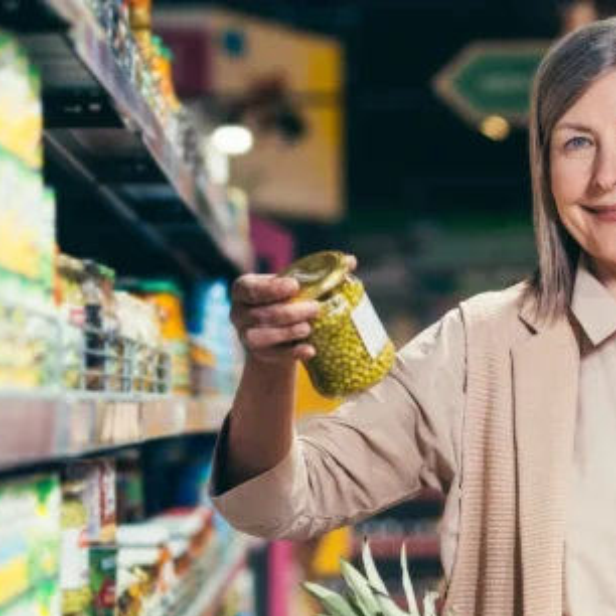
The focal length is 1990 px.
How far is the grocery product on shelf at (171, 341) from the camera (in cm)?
379.5
